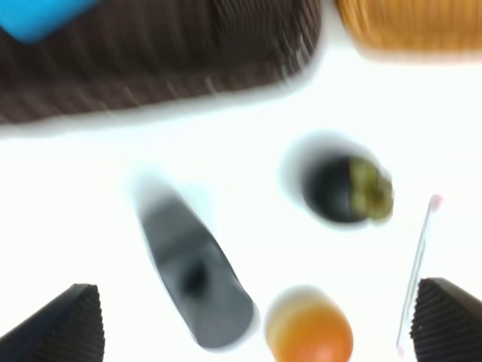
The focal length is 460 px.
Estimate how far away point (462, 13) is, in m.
0.351
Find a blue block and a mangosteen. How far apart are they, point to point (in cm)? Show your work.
Blue block: pixel (28, 20), depth: about 27.5 cm
Mangosteen: pixel (345, 188), depth: about 31.1 cm
Offset in the image plane: about 22.1 cm
Depth offset = 31.1 - 27.5 = 3.6 cm
Straight-line distance = sqrt(offset in the image plane^2 + depth offset^2) = sqrt(22.1^2 + 3.6^2) = 22.4 cm
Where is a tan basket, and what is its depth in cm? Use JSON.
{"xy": [425, 26], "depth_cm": 34.4}
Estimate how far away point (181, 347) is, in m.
0.357
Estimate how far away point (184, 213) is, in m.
0.311
